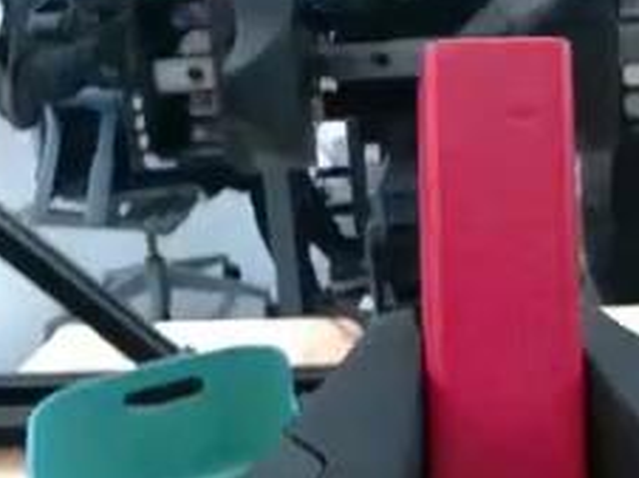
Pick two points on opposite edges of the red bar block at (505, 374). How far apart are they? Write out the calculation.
Physical span ≈ 1.5 cm
Endpoints: (424, 378), (579, 372)
Span in the image = √((579 - 424)² + (378 - 372)²) = 155 px
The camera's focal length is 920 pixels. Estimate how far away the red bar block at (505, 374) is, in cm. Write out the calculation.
Depth = focal length · physical span / span in the image = 920 · 1.5 / 155 = 8.9 cm
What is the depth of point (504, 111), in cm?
9.1
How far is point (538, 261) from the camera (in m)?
0.088
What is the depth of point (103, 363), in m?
0.694
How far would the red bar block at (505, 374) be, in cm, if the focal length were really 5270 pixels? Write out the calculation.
Depth = focal length · physical span / span in the image = 5270 · 1.5 / 155 = 51.0 cm
